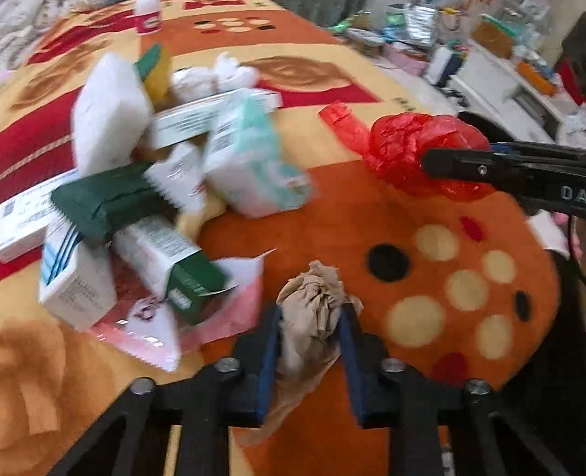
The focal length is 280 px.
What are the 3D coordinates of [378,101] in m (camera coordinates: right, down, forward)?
(0.097, -0.160, 0.295)

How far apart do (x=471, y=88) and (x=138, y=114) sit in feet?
6.437

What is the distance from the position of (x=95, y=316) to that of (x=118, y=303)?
0.049ft

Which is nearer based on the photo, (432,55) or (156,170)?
(156,170)

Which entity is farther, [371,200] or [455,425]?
[371,200]

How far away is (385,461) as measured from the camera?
0.353 ft

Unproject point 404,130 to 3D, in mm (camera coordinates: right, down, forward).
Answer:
(60, -60, 140)

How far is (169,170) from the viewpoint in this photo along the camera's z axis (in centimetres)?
13.3

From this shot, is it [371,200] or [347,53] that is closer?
[371,200]

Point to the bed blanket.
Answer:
[404, 201]

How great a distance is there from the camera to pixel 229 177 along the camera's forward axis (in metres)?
0.146

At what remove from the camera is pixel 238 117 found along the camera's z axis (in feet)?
0.505

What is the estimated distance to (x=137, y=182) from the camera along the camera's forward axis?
0.135m

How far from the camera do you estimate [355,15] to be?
1.639 meters

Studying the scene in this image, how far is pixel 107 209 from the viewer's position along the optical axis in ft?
0.375

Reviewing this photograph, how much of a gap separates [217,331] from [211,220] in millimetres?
71

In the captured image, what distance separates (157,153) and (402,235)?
0.178m

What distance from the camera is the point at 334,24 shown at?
1948 mm
